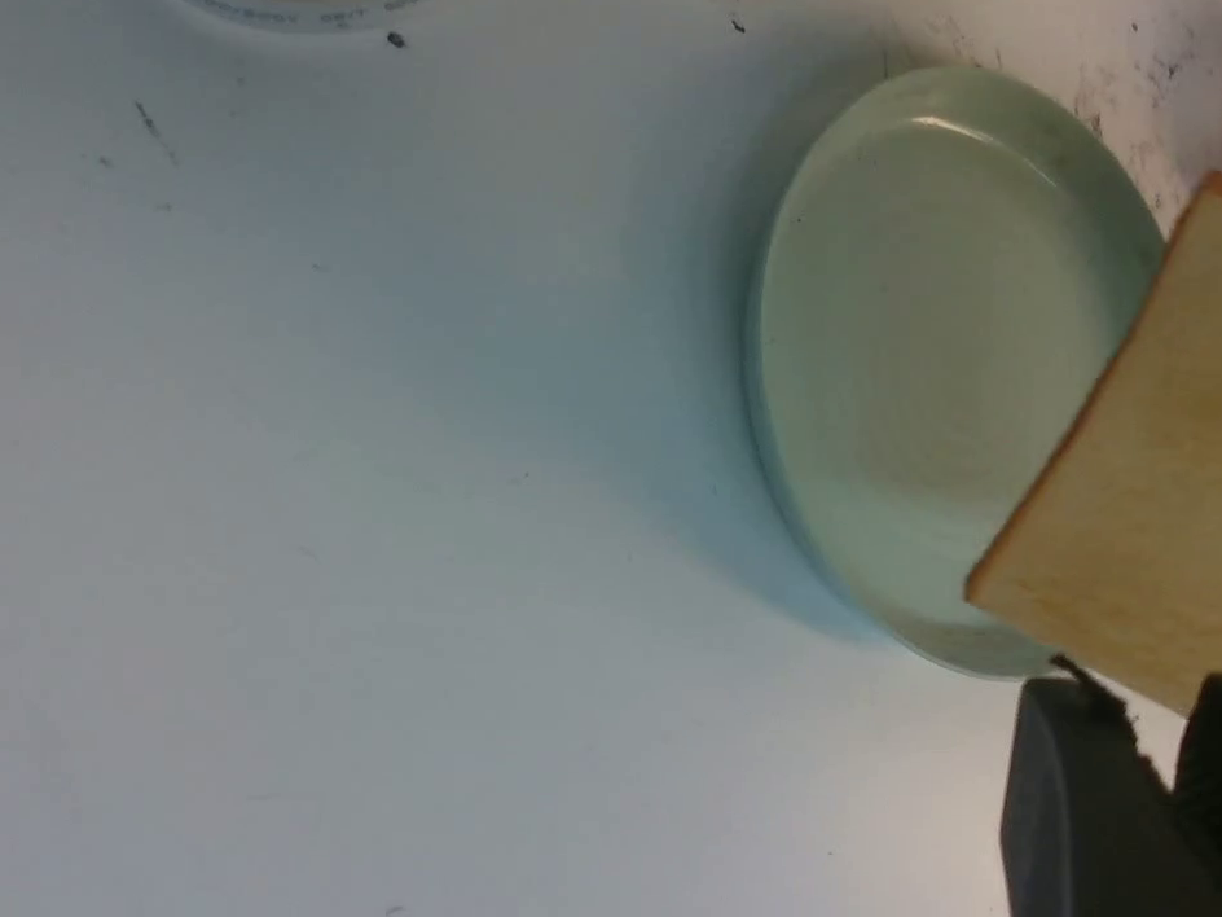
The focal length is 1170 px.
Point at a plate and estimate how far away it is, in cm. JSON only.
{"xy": [967, 248], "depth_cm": 37.0}
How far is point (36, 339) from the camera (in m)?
0.23
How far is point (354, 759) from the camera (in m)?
0.26
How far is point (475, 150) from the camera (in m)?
0.29
